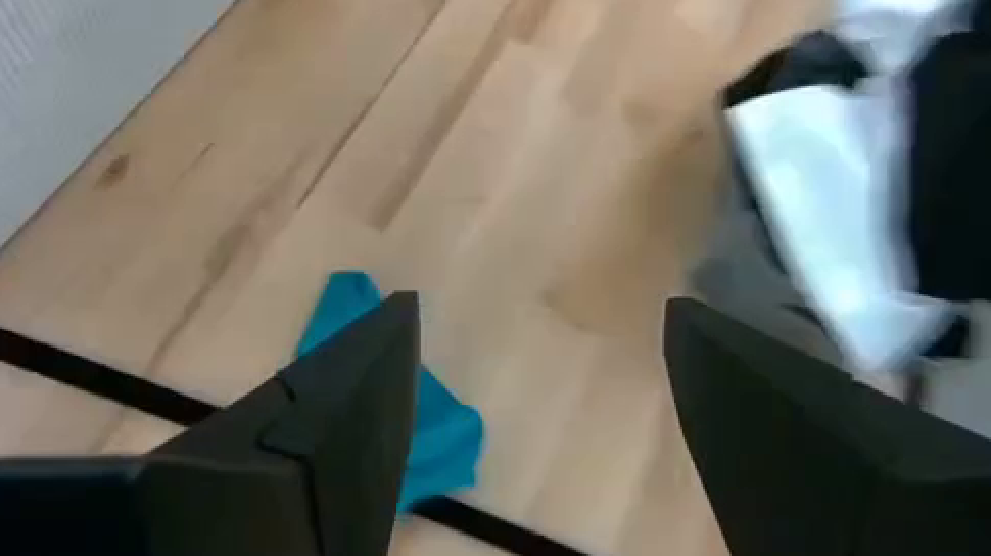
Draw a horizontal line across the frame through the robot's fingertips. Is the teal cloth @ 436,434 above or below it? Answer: The teal cloth @ 436,434 appears below the robot's fingertips in the frame.
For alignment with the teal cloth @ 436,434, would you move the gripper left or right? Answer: From what I can see, left.
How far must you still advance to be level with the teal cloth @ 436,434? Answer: Approximately 6.5 inches.
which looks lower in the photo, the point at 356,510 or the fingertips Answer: The point at 356,510 is lower in the photo.
